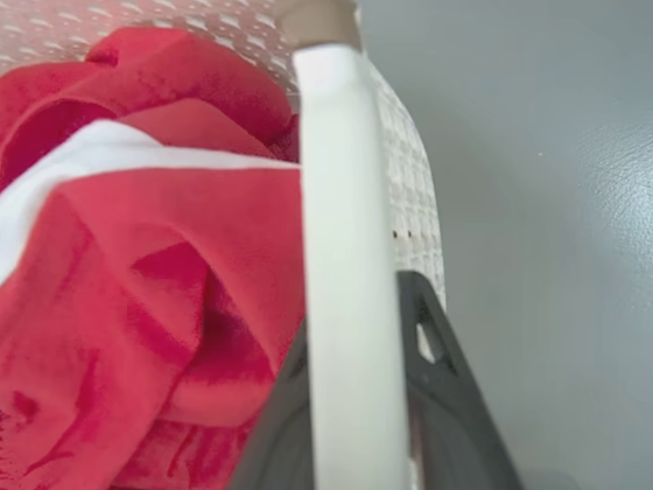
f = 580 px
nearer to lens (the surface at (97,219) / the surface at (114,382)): The surface at (97,219)
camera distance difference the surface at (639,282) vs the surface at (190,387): 0.225 meters
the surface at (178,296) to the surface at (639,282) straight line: 0.333 meters
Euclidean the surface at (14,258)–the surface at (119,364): 0.034 meters
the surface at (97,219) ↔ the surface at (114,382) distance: 0.046 meters
